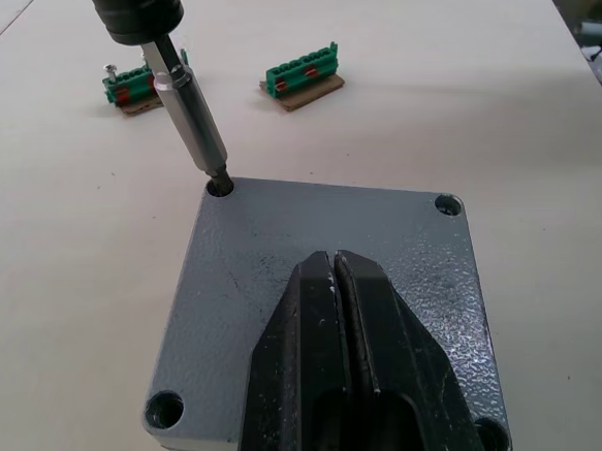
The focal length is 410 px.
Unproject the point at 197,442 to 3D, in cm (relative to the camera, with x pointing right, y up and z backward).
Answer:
(-2.1, -4.3, -7.9)

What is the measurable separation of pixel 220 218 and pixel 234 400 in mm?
48

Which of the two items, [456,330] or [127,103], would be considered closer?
[456,330]

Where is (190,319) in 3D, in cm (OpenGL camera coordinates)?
(-2.5, -2.2, -9.2)

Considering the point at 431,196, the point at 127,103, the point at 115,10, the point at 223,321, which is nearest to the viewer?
the point at 115,10

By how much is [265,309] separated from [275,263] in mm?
13

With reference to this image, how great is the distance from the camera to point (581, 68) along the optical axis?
0.244 metres

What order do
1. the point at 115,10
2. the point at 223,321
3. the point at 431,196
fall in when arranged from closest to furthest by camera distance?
the point at 115,10, the point at 223,321, the point at 431,196

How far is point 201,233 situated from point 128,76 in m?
0.139

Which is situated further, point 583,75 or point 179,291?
point 583,75

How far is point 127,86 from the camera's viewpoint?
202mm

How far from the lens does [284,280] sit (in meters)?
0.099

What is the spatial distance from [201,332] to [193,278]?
14mm

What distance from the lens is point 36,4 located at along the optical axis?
0.880 feet

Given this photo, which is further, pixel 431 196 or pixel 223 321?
pixel 431 196

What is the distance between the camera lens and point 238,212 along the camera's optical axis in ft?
0.363

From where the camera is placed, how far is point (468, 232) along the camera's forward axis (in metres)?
0.112

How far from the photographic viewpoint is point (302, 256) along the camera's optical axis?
0.104 meters

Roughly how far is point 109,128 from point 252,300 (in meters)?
0.151

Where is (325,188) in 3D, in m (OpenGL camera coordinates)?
(0.007, 0.011, -0.119)

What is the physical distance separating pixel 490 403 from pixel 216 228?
75 mm

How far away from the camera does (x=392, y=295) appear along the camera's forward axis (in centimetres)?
7.5

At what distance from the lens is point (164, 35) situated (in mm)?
79
